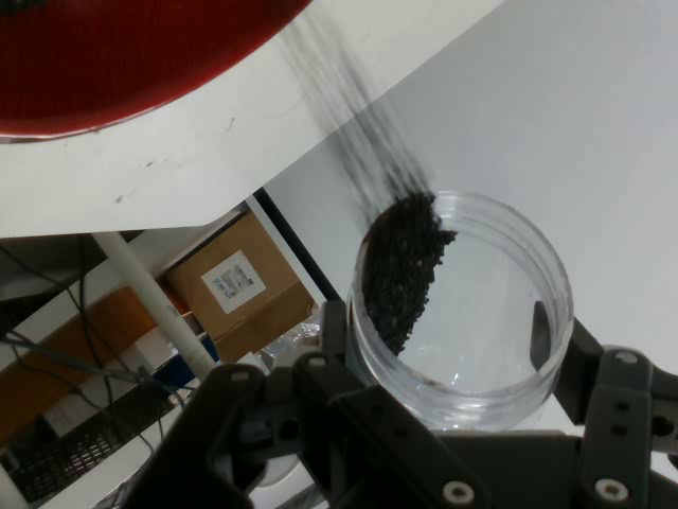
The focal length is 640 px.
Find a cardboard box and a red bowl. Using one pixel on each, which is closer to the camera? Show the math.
Cardboard box: pixel (241, 288), depth ≈ 129.6 cm
Red bowl: pixel (88, 64), depth ≈ 20.9 cm
Compare the depths: 20.9 < 129.6
Closer: red bowl
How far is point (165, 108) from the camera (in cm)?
39.1
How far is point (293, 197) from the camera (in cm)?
111.4
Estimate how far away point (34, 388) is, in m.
1.192
